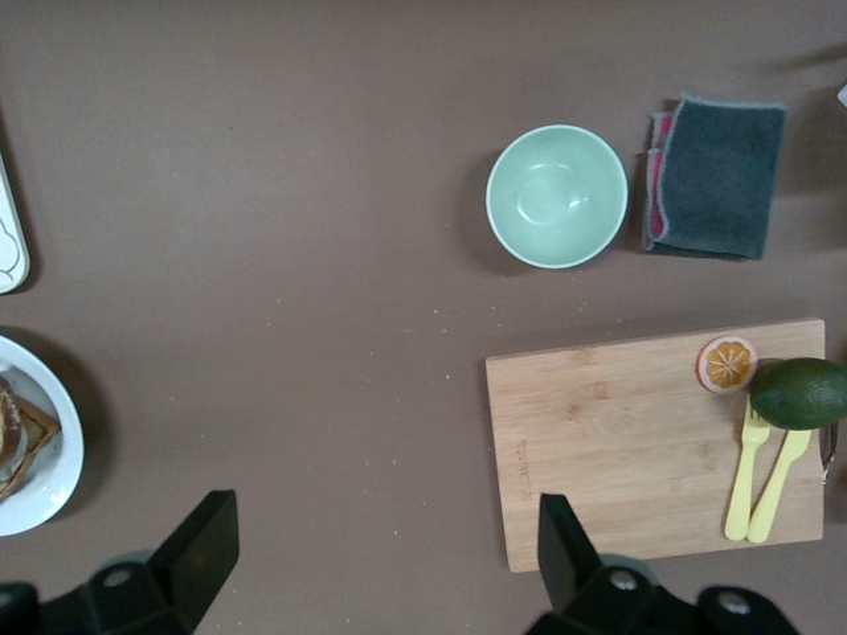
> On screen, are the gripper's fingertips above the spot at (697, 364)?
Nope.
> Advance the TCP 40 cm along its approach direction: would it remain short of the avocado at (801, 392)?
Nope.
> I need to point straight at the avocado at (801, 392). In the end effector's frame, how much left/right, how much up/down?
33.9 cm to the right and 3.5 cm down.
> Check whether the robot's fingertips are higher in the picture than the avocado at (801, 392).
Nope.
